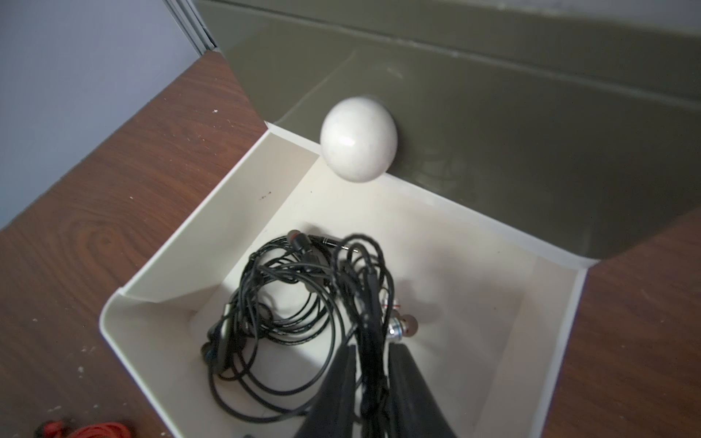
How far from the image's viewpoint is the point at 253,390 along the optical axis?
149 millimetres

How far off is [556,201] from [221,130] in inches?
17.98

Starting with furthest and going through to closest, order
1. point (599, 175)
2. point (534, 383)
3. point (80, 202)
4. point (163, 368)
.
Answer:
point (80, 202) > point (163, 368) > point (534, 383) > point (599, 175)

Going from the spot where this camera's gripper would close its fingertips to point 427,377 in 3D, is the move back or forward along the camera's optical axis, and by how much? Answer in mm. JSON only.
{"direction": "forward", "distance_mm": 48}

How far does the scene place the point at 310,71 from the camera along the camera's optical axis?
0.097 meters

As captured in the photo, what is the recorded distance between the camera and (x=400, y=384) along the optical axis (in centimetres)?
6.8

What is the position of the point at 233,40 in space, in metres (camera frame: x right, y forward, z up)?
(-0.057, 0.107, 0.073)

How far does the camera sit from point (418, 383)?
6.7 centimetres

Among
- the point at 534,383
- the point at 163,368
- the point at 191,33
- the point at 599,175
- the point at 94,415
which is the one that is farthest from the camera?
the point at 191,33

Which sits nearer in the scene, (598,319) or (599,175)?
(599,175)

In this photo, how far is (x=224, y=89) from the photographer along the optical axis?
0.458 metres

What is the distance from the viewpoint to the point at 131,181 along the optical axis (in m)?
0.384

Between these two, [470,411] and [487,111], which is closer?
[487,111]

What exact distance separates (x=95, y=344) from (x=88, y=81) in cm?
43.3

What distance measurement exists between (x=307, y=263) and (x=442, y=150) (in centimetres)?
10.6

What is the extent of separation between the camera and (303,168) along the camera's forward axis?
8.32 inches

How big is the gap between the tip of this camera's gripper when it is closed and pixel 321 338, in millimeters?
71

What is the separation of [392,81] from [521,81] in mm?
37

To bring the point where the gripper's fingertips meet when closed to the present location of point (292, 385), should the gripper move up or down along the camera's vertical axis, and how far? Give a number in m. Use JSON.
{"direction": "down", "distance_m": 0.043}

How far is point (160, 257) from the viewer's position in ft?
0.464

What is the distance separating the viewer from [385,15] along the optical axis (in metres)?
0.067

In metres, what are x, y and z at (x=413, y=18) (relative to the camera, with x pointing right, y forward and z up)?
(0.013, 0.063, 0.049)

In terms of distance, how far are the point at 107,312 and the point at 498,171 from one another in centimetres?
19.9

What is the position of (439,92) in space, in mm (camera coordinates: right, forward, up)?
(24, 77, 37)

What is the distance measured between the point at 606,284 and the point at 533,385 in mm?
187

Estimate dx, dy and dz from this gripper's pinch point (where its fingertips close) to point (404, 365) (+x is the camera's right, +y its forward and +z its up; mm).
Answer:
(12, -21, 10)

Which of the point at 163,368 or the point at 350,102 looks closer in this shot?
the point at 350,102
